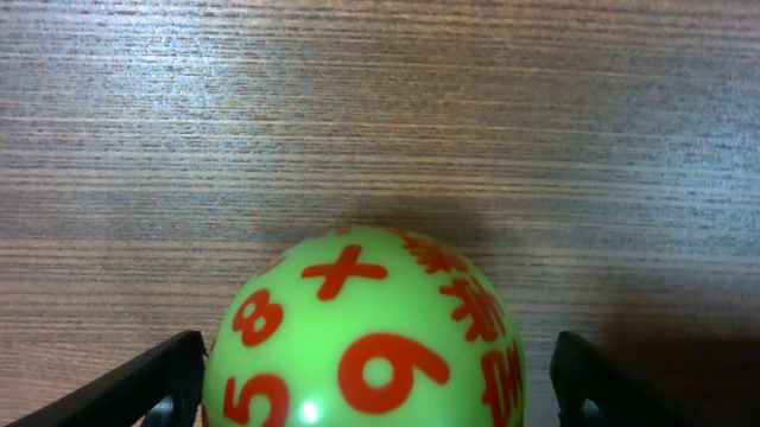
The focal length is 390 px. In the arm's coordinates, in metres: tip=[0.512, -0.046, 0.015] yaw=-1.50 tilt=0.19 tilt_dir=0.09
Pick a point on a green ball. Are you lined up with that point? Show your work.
Green ball: at (368, 338)
Going straight down, the gripper lands at: (377, 305)
Error right in the picture ≈ -0.001 m
Error up in the picture ≈ 0.025 m, after correcting for the viewing angle (in raw pixels, the point is below the landing spot)
Picture right, in the arm's axes = (cos(yaw), sin(yaw)) = (cos(-1.50), sin(-1.50)) = (0.071, -0.997)
Picture up, in the arm's axes = (-sin(yaw), cos(yaw)) = (0.997, 0.071)
Move = error right × picture right + error up × picture up = -0.001 × (0.071, -0.997) + 0.025 × (0.997, 0.071) = (0.025, 0.003) m
Target = tip + move = (0.512, -0.046) + (0.025, 0.003) = (0.537, -0.043) m
Distance to move = √(0.025² + 0.003²) = 0.025 m
Lined up (within 0.02 m)? 0.025 ≥ 0.02, so no
